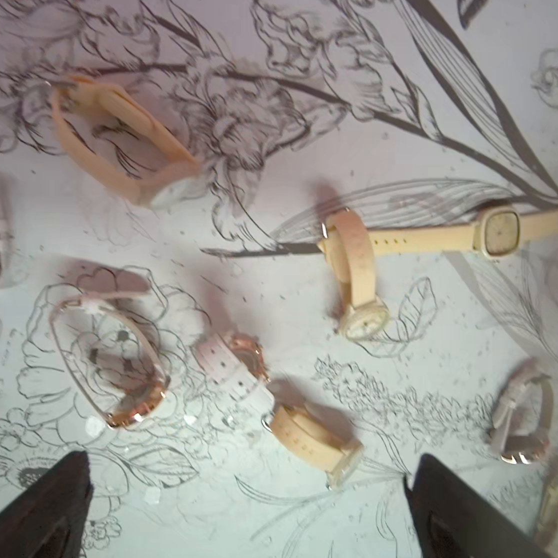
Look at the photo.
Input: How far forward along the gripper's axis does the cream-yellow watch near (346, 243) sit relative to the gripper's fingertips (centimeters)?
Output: 10.7 cm ahead.
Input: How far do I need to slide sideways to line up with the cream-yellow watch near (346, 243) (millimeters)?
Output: Probably 50 mm to the right.
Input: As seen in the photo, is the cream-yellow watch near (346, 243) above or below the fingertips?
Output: In the photo, the cream-yellow watch near (346, 243) is above the fingertips.
